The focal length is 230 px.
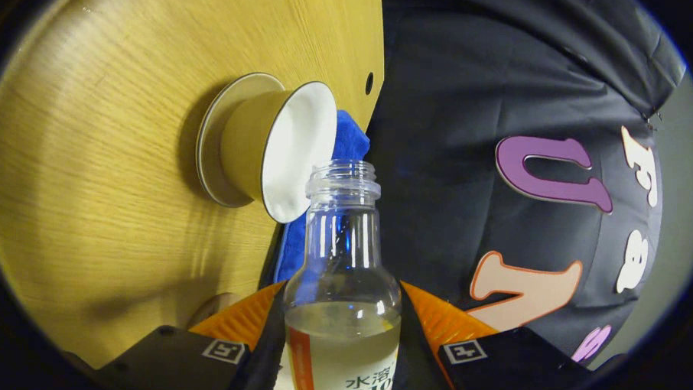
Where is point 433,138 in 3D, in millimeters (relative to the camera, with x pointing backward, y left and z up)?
(-536, -218, 159)

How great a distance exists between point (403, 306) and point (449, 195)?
423 millimetres

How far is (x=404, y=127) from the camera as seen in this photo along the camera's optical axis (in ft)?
1.853

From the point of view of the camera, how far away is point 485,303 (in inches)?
14.59

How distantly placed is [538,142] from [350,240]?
2.096ft

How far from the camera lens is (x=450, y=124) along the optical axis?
0.547 metres

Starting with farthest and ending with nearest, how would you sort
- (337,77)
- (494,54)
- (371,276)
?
(494,54) > (337,77) > (371,276)

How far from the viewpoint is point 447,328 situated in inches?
3.21

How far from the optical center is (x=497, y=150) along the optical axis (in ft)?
1.578

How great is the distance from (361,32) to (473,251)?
564 millimetres

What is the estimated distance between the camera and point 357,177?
0.113 metres

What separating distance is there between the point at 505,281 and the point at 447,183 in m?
0.299

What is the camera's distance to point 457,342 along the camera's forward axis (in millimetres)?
67

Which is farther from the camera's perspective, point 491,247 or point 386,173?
point 386,173

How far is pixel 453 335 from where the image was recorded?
75mm

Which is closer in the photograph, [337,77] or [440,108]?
[337,77]

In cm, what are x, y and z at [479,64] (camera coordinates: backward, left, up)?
(-44.7, -37.1, 40.8)

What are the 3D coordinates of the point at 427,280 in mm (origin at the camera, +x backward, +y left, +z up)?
(-425, -167, -200)

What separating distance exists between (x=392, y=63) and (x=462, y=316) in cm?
70.0

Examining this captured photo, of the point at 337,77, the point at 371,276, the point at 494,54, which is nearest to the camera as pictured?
the point at 371,276

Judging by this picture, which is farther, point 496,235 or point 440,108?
point 440,108

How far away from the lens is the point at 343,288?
10.1 cm

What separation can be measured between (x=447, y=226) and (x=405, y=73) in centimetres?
48.7
